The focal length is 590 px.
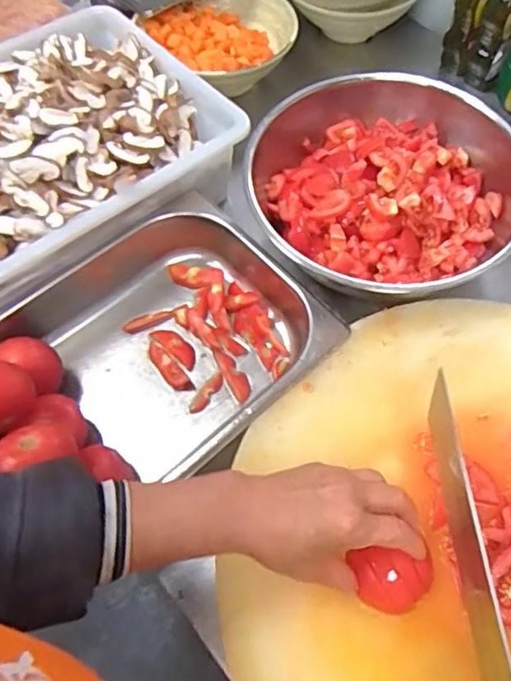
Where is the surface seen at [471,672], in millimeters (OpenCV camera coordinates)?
(161, 241, 445)

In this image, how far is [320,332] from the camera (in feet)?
1.919

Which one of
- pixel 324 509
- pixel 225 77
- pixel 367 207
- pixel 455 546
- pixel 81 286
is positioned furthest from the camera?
pixel 225 77

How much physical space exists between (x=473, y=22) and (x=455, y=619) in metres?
0.766

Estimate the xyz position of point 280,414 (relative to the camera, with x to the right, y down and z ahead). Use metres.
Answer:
(0.025, 0.066, 0.551)

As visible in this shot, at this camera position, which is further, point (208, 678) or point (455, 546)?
point (208, 678)

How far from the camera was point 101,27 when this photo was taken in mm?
780

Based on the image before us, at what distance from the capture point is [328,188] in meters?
0.627

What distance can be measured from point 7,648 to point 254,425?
0.287 metres

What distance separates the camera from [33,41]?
0.758 meters

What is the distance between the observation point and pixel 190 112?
0.715 meters

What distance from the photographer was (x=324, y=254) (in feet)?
2.040

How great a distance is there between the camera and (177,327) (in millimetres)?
679

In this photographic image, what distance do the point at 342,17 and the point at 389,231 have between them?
426 mm

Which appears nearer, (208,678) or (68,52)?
(68,52)

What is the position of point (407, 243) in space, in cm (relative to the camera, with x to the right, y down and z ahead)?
(16.4, -10.5, 61.2)

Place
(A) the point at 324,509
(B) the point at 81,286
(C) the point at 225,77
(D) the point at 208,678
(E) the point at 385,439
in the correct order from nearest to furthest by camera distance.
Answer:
(A) the point at 324,509
(E) the point at 385,439
(B) the point at 81,286
(C) the point at 225,77
(D) the point at 208,678

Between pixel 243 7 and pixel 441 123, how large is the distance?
0.393 metres

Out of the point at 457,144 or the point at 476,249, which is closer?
the point at 476,249

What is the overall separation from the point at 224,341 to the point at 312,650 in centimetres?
31.1

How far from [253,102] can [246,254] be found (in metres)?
0.346

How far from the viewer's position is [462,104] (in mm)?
669

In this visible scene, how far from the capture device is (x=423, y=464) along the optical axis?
51.9 cm
